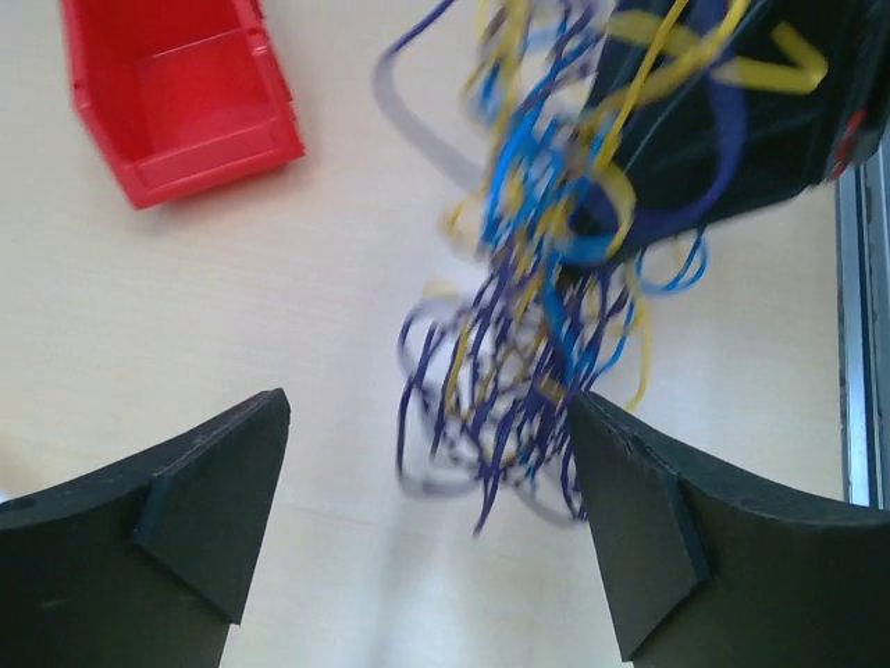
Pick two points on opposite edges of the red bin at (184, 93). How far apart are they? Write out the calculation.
Physical size ≈ 12.2 cm
Edges: (76, 110), (276, 59)
Apparent size = √((276 − 76)² + (110 − 59)²) = 206 px
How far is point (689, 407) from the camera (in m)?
0.318
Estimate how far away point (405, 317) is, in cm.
34.7
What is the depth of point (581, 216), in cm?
14.9
